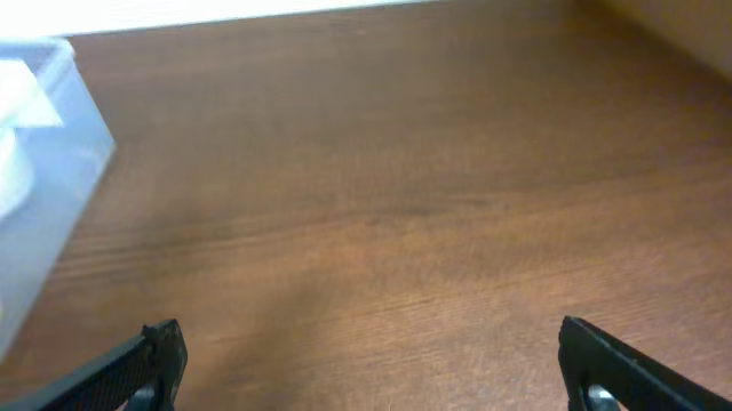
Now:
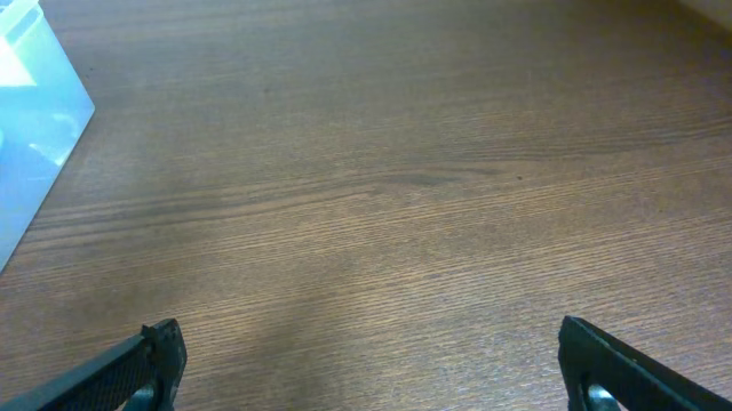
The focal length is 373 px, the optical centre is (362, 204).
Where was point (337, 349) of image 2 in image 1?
[339, 369]
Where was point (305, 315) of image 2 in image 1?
[310, 338]
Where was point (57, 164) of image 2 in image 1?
[82, 199]
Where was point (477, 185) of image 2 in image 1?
[468, 215]
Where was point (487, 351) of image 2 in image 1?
[476, 370]
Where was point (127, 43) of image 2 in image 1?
[144, 82]
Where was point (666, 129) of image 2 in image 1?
[644, 159]
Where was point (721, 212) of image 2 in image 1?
[693, 239]
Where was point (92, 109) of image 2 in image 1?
[113, 145]
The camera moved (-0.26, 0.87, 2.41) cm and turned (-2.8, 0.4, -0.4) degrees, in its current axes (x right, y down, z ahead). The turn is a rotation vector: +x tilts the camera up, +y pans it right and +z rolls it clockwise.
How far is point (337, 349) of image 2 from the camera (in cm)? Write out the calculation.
In image 1: (339, 369)
Lens distortion: small
Corrected for the turn = (339, 369) rotated by (2.8, -0.4, 0.4) degrees = (336, 348)
Shift in x = 336 − 337 = -1 px, too small to triangulate
Depth ≈ 20.5 cm
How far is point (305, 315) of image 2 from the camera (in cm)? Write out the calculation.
In image 1: (310, 338)
Lens distortion: small
Corrected for the turn = (310, 338) rotated by (2.8, -0.4, 0.4) degrees = (307, 318)
Shift in y = 318 − 315 = 3 px, too small to triangulate
Depth ≈ 21.7 cm
